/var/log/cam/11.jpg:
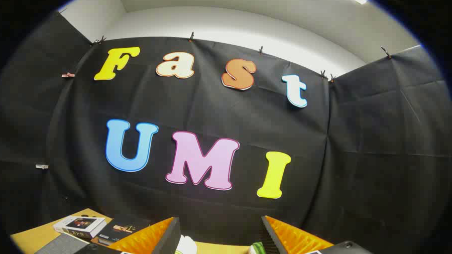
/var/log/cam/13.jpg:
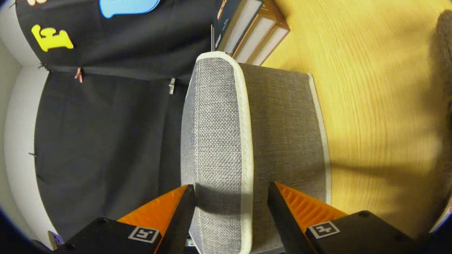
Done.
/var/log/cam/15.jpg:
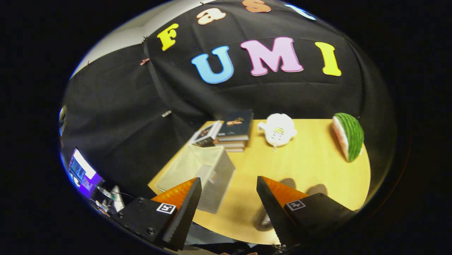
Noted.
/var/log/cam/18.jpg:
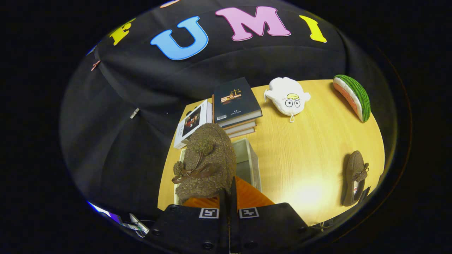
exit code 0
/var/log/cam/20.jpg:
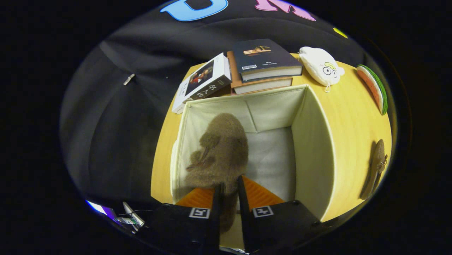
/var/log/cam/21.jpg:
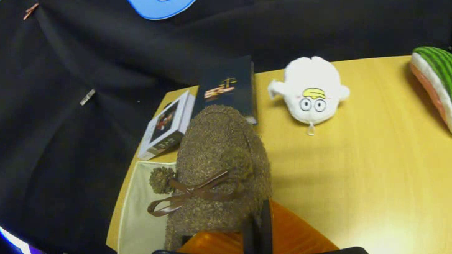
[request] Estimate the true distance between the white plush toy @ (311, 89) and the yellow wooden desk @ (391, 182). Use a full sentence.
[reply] The distance of the white plush toy @ (311, 89) from the yellow wooden desk @ (391, 182) is about 0.296 m.
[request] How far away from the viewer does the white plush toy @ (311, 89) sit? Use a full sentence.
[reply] From where the picture was taken, the white plush toy @ (311, 89) is about 0.422 m away.
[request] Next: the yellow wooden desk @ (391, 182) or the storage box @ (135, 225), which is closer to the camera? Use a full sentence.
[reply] Of the yellow wooden desk @ (391, 182) and the storage box @ (135, 225), nearest the camera position is the yellow wooden desk.
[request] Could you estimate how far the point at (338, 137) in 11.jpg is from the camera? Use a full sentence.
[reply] The point at (338, 137) in 11.jpg lies at roughly 0.931 m from the camera.
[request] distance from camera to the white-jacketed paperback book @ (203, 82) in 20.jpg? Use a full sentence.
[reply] The distance between the camera and the white-jacketed paperback book @ (203, 82) in 20.jpg comes out to 0.329 m.
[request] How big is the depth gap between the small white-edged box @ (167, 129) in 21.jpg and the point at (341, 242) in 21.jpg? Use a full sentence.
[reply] Compared with the point at (341, 242) in 21.jpg, the small white-edged box @ (167, 129) in 21.jpg is farther from the lens by 0.309 m.
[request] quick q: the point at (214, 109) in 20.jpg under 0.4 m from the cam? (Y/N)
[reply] Y.
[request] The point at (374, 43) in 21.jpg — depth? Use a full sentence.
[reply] The camera depth at the point at (374, 43) in 21.jpg is 0.555 m.
